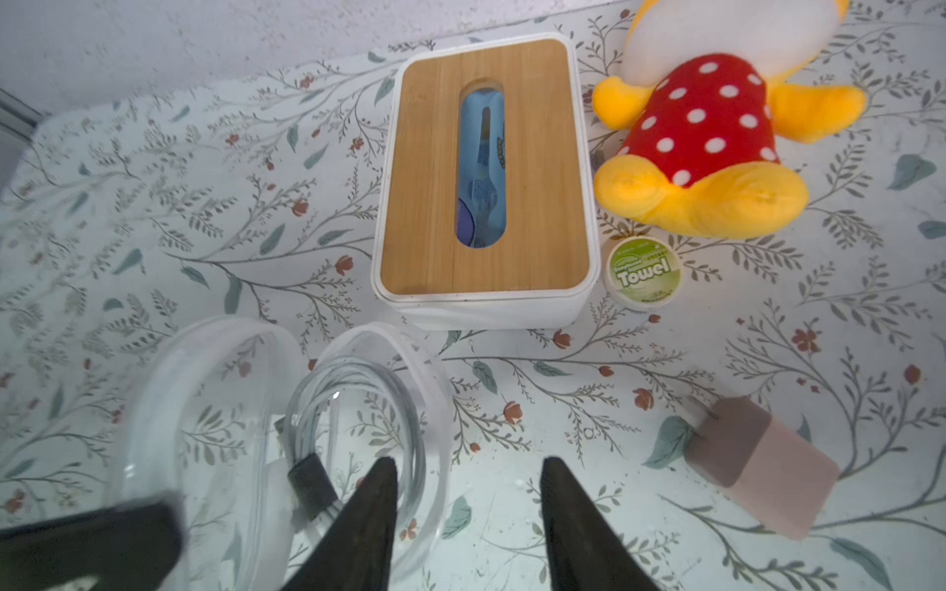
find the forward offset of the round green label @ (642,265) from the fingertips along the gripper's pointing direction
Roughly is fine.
13 cm
